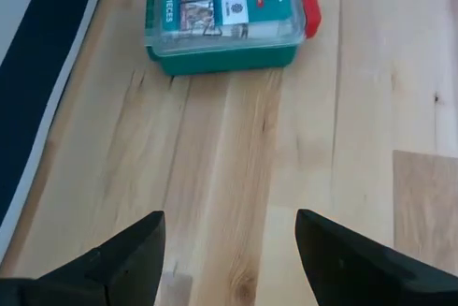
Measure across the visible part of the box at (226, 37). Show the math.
True size ≈ 12.4 cm
Endpoints: (144, 37), (305, 37)
Size in the image = 305 - 144 = 161 px
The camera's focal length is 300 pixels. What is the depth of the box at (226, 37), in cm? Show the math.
Depth = focal length * true size / size in the image = 300 * 12.4 / 161 = 23.1 cm
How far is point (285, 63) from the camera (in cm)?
25.3
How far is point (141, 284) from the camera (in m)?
0.078
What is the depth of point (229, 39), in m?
0.228
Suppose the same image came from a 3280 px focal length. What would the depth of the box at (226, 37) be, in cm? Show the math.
Depth = focal length * true size / size in the image = 3280 * 12.4 / 161 = 252.6 cm
